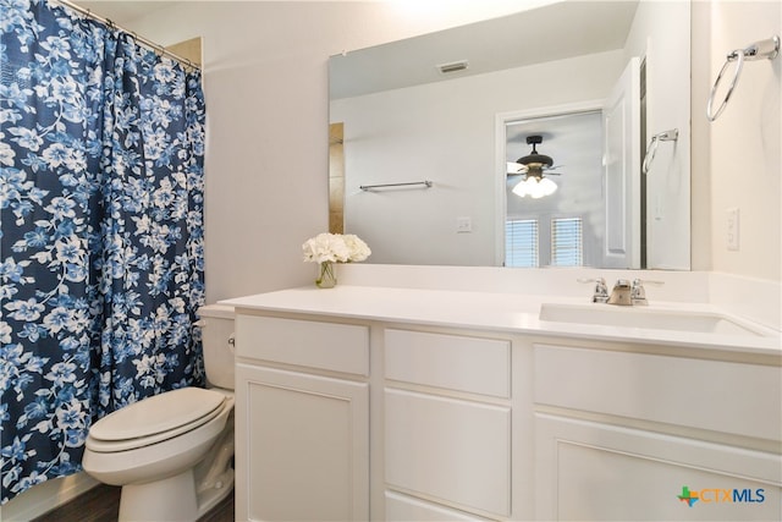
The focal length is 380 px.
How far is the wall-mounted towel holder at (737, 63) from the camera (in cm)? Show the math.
Endpoints: (779, 36), (706, 113)
Physical size ≈ 24.0 cm
Apparent size = √((779 - 706)² + (113 - 36)²) = 106 px
Depth = focal length · physical size / apparent size = 380 · 24.0 / 106 = 86.0 cm
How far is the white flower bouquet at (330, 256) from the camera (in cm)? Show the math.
Endpoints: (302, 253), (371, 253)
Physical size ≈ 28.2 cm
Apparent size = 371 - 302 = 69 px
Depth = focal length · physical size / apparent size = 380 · 28.2 / 69 = 155.3 cm
